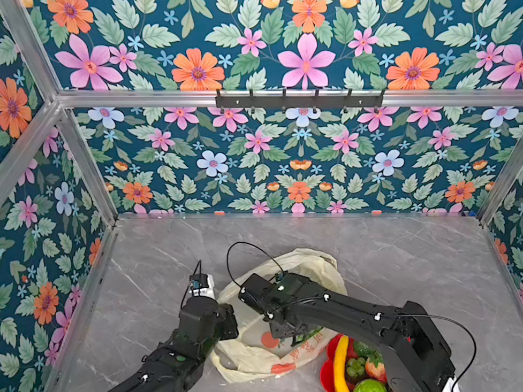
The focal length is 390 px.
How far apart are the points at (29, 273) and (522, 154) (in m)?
1.284
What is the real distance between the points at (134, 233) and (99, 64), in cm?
48.4
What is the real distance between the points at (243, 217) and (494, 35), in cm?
79.2
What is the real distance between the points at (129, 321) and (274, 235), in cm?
47.2
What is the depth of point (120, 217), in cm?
125.7
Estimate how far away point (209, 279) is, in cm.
80.2
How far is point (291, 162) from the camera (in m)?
1.120
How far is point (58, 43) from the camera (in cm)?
86.2
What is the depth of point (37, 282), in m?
0.925
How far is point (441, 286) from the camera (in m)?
1.073
